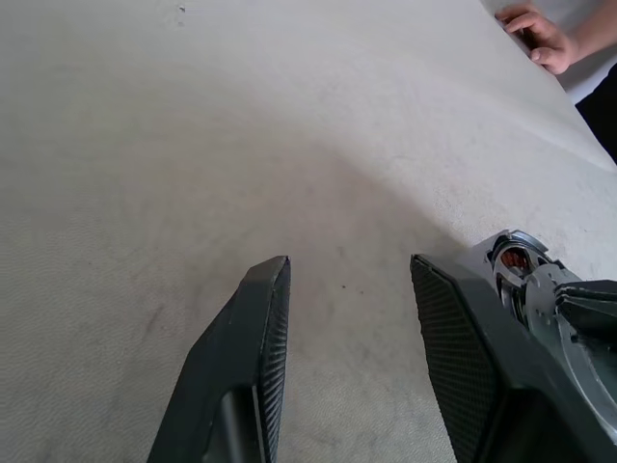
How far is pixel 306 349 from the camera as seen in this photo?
0.377 feet

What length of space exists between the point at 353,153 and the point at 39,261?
143mm

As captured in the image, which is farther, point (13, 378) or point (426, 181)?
point (426, 181)

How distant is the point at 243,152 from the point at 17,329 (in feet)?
0.319

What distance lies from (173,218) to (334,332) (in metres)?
0.064

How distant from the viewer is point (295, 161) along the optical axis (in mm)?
168

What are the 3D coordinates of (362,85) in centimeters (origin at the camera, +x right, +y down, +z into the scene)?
(3.4, -9.4, 24.0)

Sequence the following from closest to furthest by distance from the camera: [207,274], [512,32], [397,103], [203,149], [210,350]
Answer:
[210,350] < [207,274] < [203,149] < [397,103] < [512,32]

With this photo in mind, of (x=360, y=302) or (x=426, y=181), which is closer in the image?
(x=360, y=302)

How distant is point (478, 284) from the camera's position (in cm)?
7.7

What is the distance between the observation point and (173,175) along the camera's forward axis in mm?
132

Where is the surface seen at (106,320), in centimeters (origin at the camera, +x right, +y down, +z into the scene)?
(-5.2, 2.3, 9.7)

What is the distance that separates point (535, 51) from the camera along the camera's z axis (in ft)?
1.973

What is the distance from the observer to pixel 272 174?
0.514 feet

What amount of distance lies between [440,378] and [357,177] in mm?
118

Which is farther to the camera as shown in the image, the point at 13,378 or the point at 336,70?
the point at 336,70

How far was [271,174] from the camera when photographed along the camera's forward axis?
0.156m

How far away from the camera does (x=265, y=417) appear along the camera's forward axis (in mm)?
64

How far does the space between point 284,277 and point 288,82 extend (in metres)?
0.139

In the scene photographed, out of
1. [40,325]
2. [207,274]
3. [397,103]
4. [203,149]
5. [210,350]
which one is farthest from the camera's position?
[397,103]

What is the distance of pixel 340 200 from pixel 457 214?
0.270ft

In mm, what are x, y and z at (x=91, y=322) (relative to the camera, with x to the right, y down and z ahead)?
(-55, 23, 95)

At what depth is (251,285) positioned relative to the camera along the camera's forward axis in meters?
0.083
